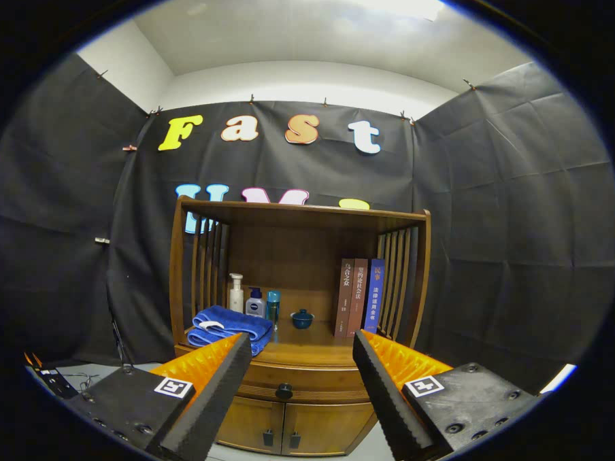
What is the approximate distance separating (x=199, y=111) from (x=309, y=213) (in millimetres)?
1431

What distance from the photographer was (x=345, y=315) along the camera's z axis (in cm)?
57.5

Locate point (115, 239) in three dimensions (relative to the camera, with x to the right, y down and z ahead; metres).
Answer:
(-1.191, 0.043, 0.997)

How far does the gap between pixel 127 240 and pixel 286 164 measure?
3.652 feet

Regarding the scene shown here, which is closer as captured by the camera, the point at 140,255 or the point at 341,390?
the point at 341,390

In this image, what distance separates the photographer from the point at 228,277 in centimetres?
74.0

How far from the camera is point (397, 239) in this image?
0.60m

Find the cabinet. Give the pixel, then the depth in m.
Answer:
(298, 396), 0.361 m

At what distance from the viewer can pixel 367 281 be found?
0.59 metres

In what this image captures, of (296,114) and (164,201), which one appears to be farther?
(296,114)

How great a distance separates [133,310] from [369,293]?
141.3 cm

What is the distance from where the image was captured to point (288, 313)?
0.74 meters

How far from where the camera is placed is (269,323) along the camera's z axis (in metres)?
0.53

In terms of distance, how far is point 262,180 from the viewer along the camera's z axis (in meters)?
1.16

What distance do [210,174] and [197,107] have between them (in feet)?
2.36

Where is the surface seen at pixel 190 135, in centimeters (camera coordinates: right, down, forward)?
(-75.8, -72.5, 118.7)

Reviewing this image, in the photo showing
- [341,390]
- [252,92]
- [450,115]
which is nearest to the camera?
[341,390]

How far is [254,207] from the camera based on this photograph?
436mm
